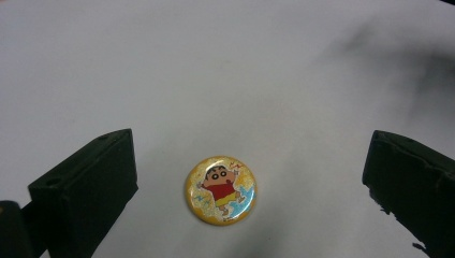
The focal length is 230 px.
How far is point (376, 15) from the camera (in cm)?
31.1
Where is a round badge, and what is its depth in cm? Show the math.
Location: (221, 188)
Opposite edges: (186, 190), (255, 190)
Apparent size = 255 - 186 = 69 px
Actual size ≈ 4.4 cm
Distance = focal length × actual size / apparent size = 230 × 4.4 / 69 = 14.7 cm
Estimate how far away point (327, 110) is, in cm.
20.0
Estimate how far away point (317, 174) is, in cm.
16.3
